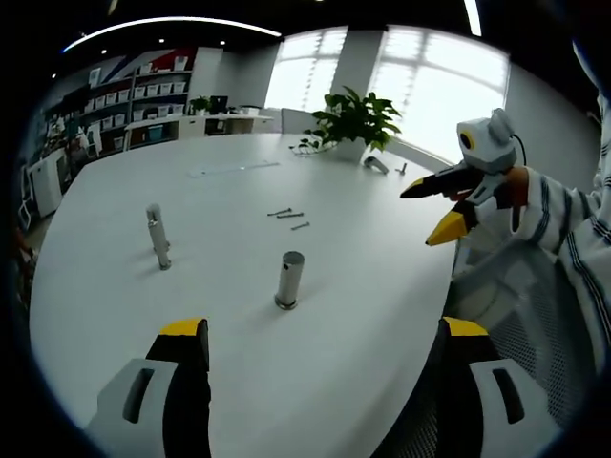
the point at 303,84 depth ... 2.99 m
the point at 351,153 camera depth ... 0.90 m
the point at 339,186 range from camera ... 0.57 m
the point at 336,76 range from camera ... 2.43 m
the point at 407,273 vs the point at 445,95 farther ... the point at 445,95
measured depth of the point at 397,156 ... 1.78 m
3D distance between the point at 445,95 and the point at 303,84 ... 2.50 m
